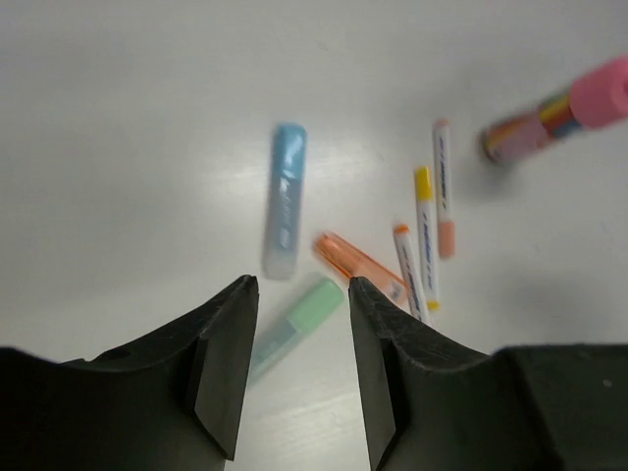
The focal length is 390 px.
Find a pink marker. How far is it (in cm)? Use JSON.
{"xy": [594, 103], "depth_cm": 25.5}
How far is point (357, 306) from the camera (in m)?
0.116
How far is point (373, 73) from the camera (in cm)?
33.0
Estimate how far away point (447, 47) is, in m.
0.356
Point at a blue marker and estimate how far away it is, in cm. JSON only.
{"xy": [288, 146], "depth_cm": 28.8}
